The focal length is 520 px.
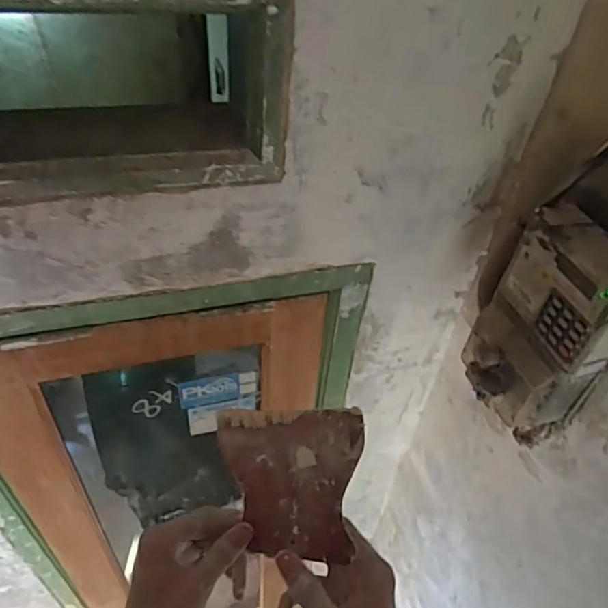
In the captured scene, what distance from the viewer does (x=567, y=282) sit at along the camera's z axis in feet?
1.374

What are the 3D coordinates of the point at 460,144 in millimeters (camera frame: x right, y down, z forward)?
(144, -147, 474)

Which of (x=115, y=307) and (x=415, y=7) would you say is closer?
(x=415, y=7)

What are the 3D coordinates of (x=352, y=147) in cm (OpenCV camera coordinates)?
(4.2, -13.5, 44.5)

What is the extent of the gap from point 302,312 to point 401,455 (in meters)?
0.451

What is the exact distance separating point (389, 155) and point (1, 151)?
0.317 metres

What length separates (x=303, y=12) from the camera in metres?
0.359

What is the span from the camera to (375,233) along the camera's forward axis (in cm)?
52.7

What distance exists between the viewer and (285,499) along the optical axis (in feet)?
1.219

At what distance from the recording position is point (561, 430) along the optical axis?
0.518m

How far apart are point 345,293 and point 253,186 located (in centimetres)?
18.7

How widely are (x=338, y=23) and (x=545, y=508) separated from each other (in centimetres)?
52.4

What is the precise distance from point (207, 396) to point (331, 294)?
0.715 ft

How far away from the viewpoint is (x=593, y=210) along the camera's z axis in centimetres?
43.6

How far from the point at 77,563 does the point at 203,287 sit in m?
0.567

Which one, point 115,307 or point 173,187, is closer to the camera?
point 173,187

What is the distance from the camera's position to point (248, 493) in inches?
15.28

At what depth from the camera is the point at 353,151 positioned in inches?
17.64

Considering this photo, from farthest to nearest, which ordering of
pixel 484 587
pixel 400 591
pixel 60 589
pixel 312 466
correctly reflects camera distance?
pixel 400 591 → pixel 60 589 → pixel 484 587 → pixel 312 466

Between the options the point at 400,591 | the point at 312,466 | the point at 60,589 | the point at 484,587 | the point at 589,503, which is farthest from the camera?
the point at 400,591

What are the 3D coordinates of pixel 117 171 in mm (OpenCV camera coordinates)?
(-147, -104, 405)

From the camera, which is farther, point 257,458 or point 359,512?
point 359,512

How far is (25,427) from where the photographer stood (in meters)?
0.585
